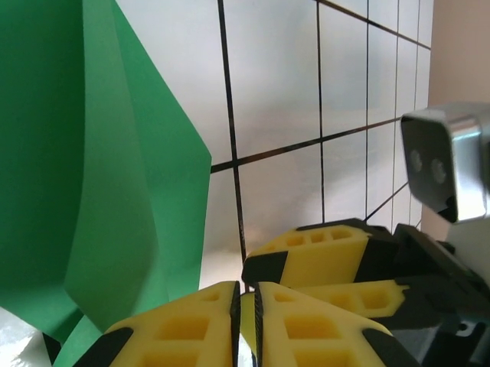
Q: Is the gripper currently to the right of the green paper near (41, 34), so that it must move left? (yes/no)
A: Yes.
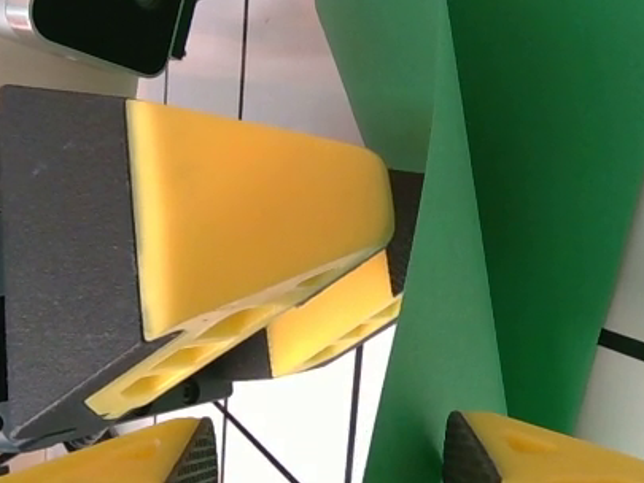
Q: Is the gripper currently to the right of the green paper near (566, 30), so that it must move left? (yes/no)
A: No.
